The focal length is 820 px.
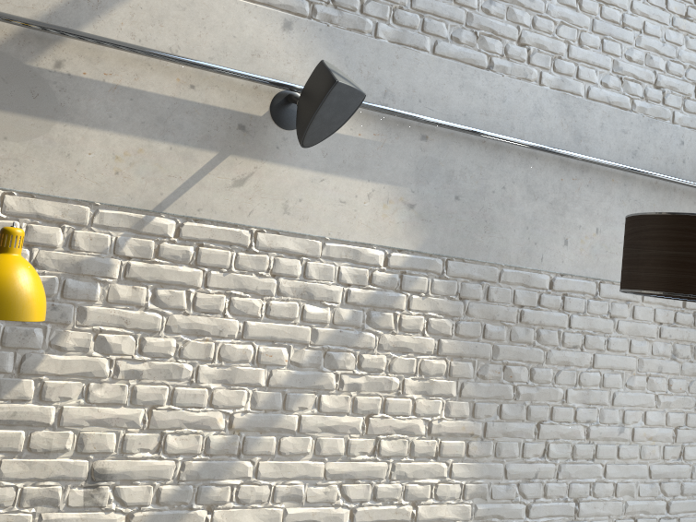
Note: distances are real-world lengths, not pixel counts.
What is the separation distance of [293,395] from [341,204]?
2.29ft

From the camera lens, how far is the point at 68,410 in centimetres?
259

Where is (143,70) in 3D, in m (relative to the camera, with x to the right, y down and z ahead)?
(-0.67, -0.62, 2.65)

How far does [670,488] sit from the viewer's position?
3816mm

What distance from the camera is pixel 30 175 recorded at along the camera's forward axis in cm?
251

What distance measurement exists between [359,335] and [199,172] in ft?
2.76

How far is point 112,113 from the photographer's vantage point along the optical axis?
2.61 meters

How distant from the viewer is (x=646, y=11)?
370cm

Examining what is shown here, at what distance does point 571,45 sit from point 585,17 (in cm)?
16

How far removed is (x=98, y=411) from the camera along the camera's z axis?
2633 mm

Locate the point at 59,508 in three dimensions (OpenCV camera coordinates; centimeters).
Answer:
(-88, 75, 260)

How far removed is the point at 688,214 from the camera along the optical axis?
2.64 meters

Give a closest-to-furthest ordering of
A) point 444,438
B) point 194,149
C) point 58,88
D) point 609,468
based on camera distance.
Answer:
point 58,88 → point 194,149 → point 444,438 → point 609,468

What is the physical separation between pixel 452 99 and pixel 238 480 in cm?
163

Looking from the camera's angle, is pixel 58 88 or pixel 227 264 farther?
pixel 227 264

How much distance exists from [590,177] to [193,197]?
5.88ft

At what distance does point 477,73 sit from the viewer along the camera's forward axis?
326 cm

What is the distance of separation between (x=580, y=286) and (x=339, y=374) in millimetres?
1197

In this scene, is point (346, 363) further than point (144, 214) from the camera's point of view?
Yes

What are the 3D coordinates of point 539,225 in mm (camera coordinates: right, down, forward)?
(810, -150, 3429)

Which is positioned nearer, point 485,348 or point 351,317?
point 351,317

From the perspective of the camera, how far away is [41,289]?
6.09 ft

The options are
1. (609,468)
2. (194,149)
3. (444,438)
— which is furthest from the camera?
(609,468)
